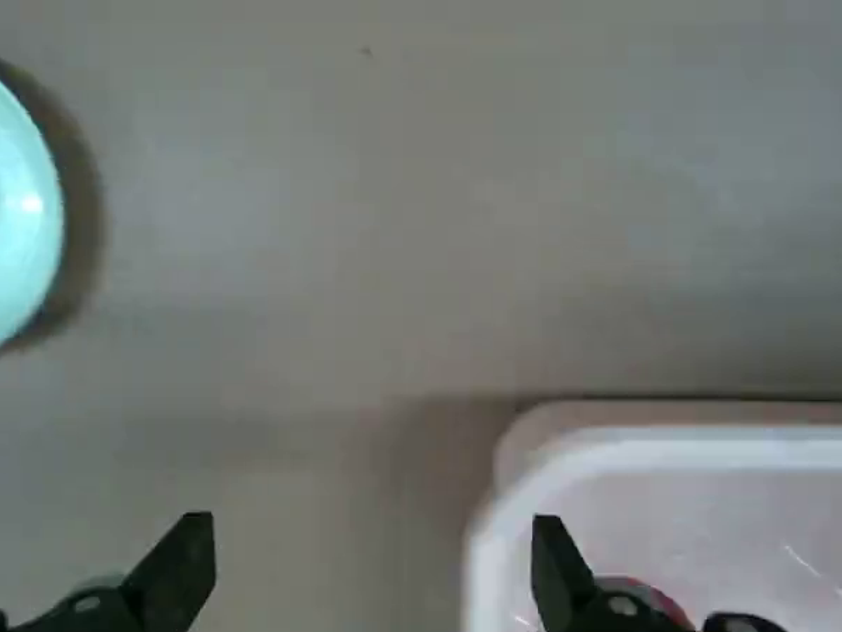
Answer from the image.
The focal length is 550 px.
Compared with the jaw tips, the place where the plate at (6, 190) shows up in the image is higher.
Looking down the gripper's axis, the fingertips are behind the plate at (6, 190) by 0.204 m.
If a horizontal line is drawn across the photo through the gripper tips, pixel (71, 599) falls below it.
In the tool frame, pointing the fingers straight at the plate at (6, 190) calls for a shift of 0.251 m left and 0.125 m up.
